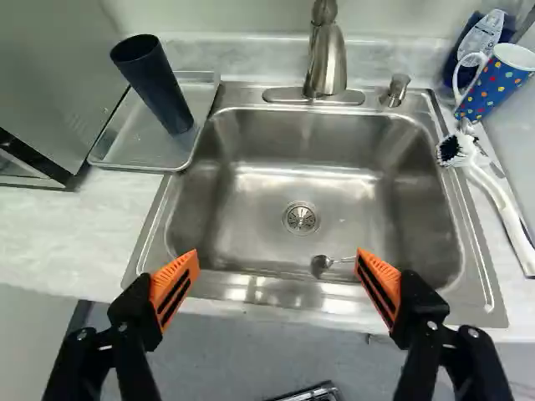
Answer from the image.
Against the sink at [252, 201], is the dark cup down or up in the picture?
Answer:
up
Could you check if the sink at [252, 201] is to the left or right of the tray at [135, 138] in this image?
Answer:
right
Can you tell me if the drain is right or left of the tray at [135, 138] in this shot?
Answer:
right
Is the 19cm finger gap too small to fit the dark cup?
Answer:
no
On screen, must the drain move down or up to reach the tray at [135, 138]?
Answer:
up
